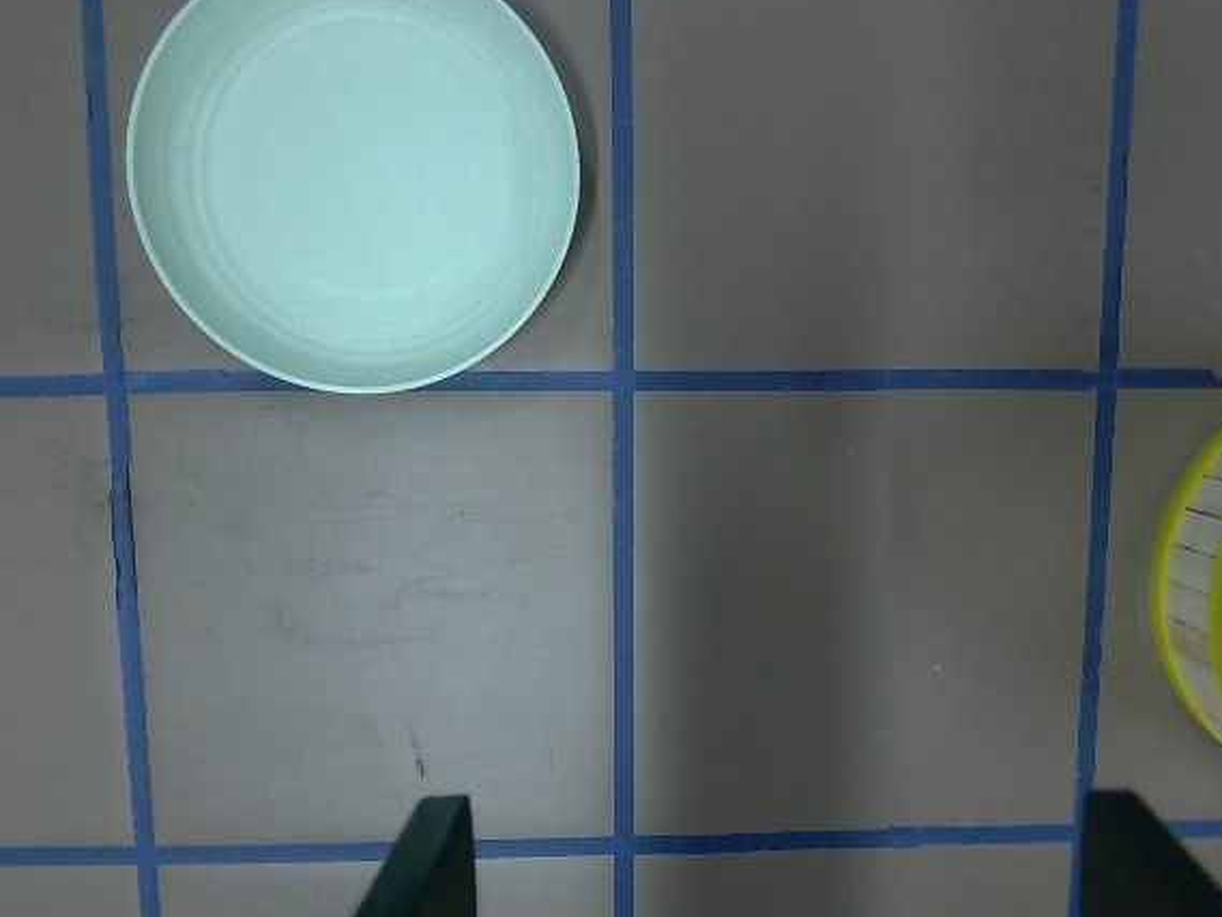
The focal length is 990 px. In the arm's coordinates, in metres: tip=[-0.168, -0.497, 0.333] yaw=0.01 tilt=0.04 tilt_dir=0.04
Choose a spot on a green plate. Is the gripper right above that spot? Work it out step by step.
Green plate: pixel (355, 142)
Going straight down, the gripper lands at: (688, 503)
Gap right in the picture: about -0.154 m
Gap up in the picture: about 0.174 m
Picture right, in the arm's axes = (cos(yaw), sin(yaw)) = (cos(0.01), sin(0.01)) = (1.000, 0.010)
Picture up, in the arm's axes = (-sin(yaw), cos(yaw)) = (-0.010, 1.000)
Move = gap right * picture right + gap up * picture up = -0.154 * (1.000, 0.010) + 0.174 * (-0.010, 1.000) = (-0.156, 0.172) m
Goal = tip + move = (-0.168, -0.497) + (-0.156, 0.172) = (-0.324, -0.325) m
Length of the move = sqrt((-0.156)^2 + 0.172^2) = 0.232 m
Lined up (within 0.02 m)? 0.232 >= 0.02, so no
